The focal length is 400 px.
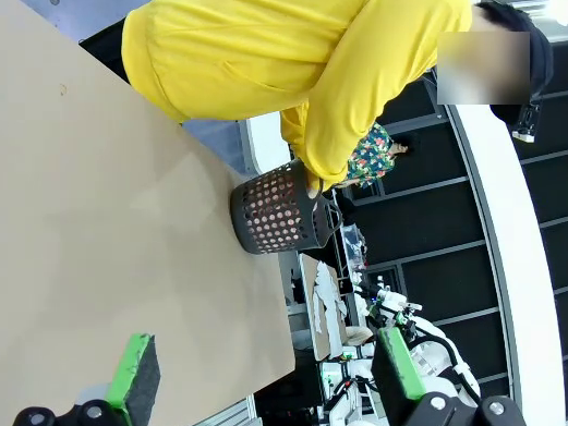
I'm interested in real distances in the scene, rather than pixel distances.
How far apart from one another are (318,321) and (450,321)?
251.1 cm

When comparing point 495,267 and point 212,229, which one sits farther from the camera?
point 495,267

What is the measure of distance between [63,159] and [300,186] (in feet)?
1.917

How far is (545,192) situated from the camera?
3495 millimetres

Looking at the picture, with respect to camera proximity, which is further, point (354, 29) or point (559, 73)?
point (559, 73)

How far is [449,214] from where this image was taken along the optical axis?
4.156 m

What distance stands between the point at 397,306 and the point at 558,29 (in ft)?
13.239

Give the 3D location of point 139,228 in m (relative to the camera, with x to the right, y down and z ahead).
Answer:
(-0.225, 0.023, 0.588)

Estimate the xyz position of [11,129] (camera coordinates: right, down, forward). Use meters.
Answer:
(-0.310, -0.100, 0.371)

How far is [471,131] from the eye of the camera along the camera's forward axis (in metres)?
3.866

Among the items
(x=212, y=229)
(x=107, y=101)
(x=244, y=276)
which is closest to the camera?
(x=107, y=101)

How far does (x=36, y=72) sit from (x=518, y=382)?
4.357 metres

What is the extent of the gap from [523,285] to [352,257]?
1.860 metres

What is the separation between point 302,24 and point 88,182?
49.0 centimetres

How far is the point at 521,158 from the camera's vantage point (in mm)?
3630

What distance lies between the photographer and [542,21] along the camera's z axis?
11.612ft

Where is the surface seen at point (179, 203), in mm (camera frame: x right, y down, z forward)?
(-197, -19, 729)

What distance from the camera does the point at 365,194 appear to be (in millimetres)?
4554

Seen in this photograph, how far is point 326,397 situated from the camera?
1955mm

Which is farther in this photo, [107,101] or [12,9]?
[107,101]

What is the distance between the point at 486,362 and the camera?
3.676 m

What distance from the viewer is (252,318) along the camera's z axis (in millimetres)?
952

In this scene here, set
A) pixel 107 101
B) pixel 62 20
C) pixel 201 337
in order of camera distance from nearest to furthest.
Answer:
pixel 107 101 → pixel 201 337 → pixel 62 20
